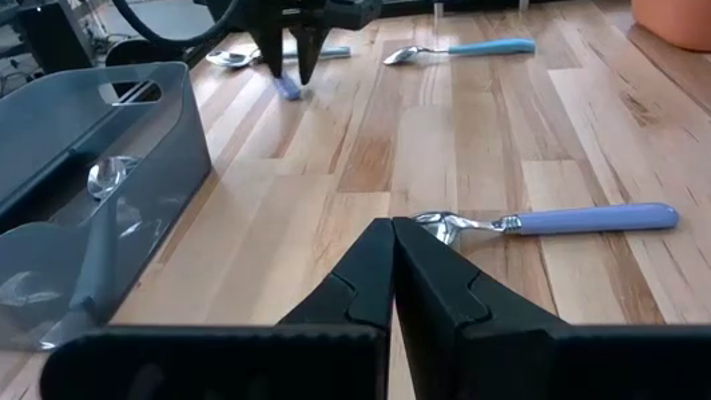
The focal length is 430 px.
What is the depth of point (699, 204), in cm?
24.4
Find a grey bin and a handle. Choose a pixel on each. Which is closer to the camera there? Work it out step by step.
Grey bin: pixel (39, 252), depth ≈ 19.6 cm
Handle: pixel (651, 214), depth ≈ 23.4 cm
Comparison: 19.6 < 23.4
Answer: grey bin
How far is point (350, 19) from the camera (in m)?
0.356
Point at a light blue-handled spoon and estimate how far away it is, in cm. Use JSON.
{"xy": [505, 46], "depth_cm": 44.3}
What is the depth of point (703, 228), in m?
0.229
